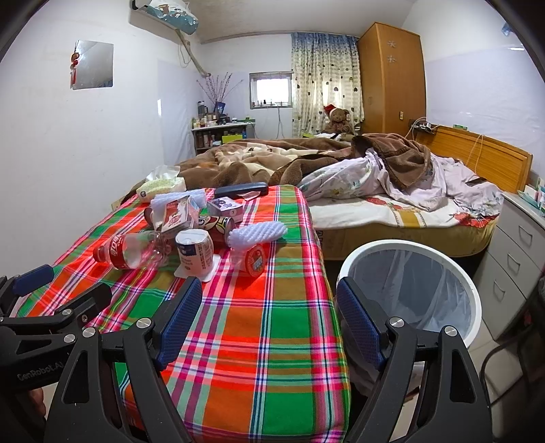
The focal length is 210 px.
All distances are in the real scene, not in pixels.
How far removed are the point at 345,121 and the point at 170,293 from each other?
2.691 m

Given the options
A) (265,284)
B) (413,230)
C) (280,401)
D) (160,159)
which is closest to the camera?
(280,401)

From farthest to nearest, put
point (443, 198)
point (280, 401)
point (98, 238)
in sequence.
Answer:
point (443, 198), point (98, 238), point (280, 401)

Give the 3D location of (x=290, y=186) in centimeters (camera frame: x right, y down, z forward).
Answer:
(6.9, -11.5, 60.3)

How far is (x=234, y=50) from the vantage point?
6.737 feet

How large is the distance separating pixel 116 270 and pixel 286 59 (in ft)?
9.497

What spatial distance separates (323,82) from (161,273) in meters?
2.787

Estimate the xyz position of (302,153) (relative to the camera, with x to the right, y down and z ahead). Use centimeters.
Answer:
(20.4, -41.4, 114.6)

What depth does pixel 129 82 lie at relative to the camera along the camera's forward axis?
43.16 inches

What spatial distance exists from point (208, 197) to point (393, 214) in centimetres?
63.2

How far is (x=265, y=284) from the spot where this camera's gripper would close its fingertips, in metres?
0.148

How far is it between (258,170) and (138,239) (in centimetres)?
62.5

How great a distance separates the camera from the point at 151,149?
157.9 centimetres

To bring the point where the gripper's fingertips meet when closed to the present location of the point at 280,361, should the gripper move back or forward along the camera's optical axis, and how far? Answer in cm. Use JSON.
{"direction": "forward", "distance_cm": 4.3}

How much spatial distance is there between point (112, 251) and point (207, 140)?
242.8 centimetres

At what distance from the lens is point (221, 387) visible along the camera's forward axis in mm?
147

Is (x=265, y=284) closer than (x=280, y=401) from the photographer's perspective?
No

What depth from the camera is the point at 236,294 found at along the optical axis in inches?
10.11

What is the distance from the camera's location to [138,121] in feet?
4.379

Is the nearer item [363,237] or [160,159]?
[363,237]

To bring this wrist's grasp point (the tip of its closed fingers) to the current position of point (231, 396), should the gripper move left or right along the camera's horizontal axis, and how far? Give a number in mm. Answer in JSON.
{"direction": "left", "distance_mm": 33}

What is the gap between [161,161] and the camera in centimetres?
175.5

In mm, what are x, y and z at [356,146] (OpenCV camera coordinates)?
(458, -410, 951)

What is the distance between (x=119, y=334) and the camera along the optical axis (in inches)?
2.53

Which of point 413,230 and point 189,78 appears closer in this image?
point 413,230

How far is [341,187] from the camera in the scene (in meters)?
0.754

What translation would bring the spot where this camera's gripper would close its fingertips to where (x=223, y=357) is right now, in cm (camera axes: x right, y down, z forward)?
(-4.4, 9.5, 4.7)
